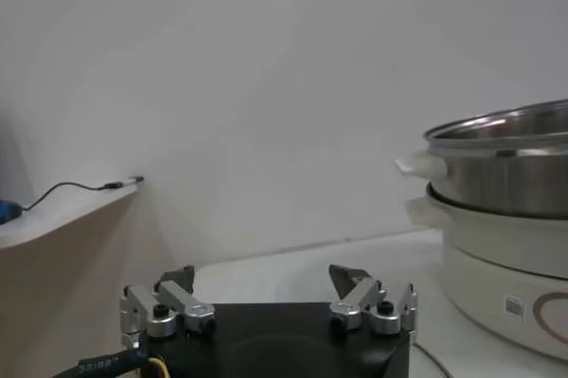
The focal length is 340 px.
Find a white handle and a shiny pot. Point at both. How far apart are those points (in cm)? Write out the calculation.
White handle: at (421, 164), depth ≈ 38.8 cm
Shiny pot: at (494, 163), depth ≈ 30.9 cm
Difference in the image plane ≈ 2.8 cm
Depth difference = 38.8 - 30.9 = 7.9 cm
Distance = √(difference in the image plane² + depth difference²) = √(2.8² + 7.9²) = 8.4 cm
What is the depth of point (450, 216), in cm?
37.5
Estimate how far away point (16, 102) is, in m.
0.748
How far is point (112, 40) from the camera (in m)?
0.692
